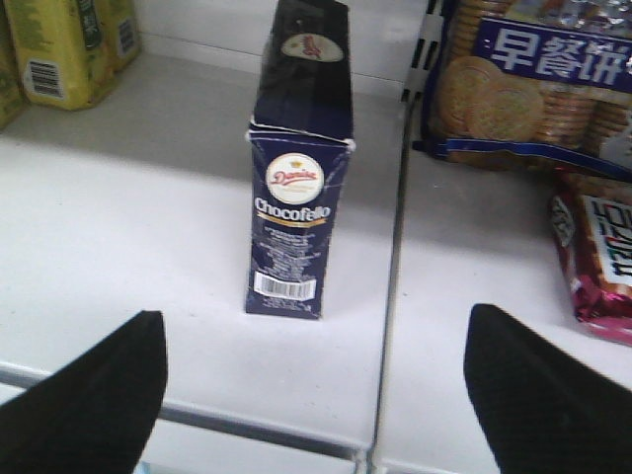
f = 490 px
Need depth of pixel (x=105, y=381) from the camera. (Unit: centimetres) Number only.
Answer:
8.8
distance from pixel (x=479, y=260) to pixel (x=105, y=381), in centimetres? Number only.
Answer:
26.8
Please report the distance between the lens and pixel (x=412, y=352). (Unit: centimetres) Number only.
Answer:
25.6
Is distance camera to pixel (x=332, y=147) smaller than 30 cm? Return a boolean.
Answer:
True
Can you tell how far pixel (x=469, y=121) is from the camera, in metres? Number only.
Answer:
0.366
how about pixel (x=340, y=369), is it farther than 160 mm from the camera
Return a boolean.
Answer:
True
